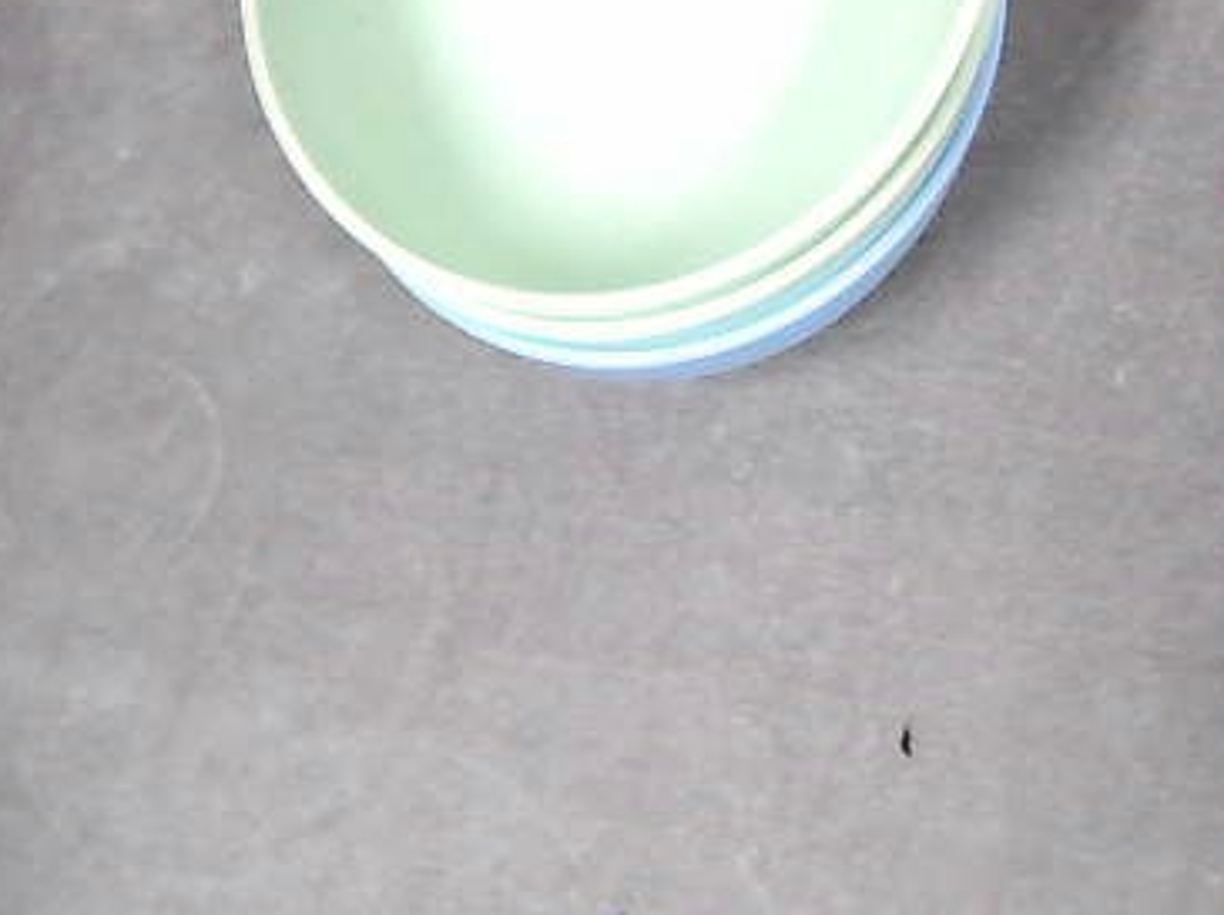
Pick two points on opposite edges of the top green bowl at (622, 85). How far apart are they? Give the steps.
Actual span ≈ 12.2 cm
Edge pixels: (259, 95), (943, 95)
Span in pixels = 943 - 259 = 684 px
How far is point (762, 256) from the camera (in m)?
0.260
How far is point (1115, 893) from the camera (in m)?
0.302
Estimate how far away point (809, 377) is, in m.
0.335
